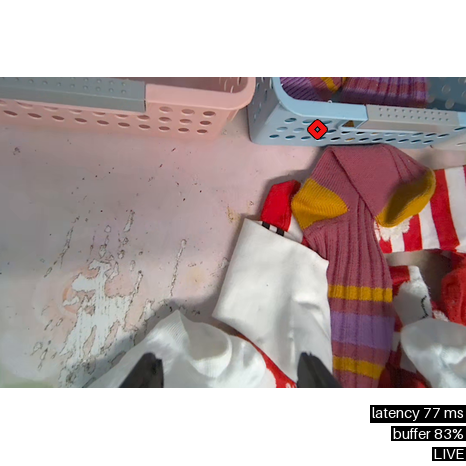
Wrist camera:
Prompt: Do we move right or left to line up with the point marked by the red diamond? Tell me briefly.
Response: Hmm, right.

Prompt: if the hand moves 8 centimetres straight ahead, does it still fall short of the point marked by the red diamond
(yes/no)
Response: Yes.

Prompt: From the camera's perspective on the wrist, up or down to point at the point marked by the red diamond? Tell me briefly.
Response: Needs to go up.

